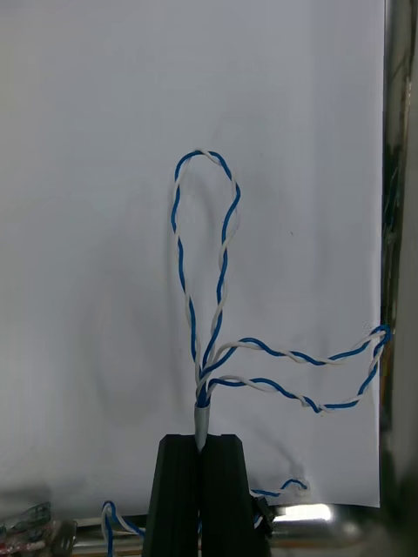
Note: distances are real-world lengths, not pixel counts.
Going straight from the spot at 61,367 to the spot at 68,281 covers 1.4 inches.
Going straight from the spot at 129,92 to the spot at 279,242 covers 2.8 inches.
Going straight from the spot at 314,203 to the spot at 349,512 covers 5.2 inches.
The depth at the spot at 68,281 is 4.9 inches.
For the spot at 349,512 versus the spot at 314,203, closer to the camera is the spot at 314,203.
